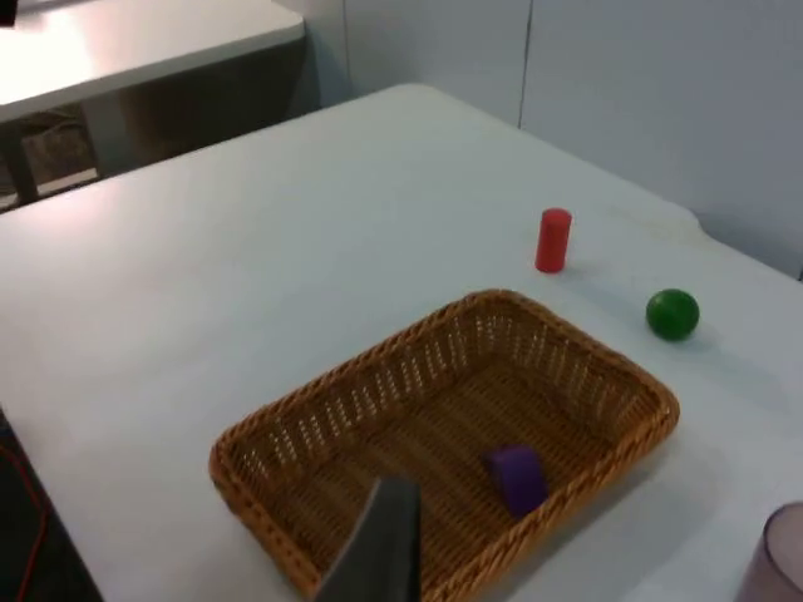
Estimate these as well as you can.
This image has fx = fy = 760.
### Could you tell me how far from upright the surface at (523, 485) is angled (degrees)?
43

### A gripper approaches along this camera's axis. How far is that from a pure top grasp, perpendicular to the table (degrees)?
52

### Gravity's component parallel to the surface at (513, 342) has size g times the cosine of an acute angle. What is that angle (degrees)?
16

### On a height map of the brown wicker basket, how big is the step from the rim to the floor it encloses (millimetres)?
57

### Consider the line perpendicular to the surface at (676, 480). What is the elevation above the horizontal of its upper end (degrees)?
90

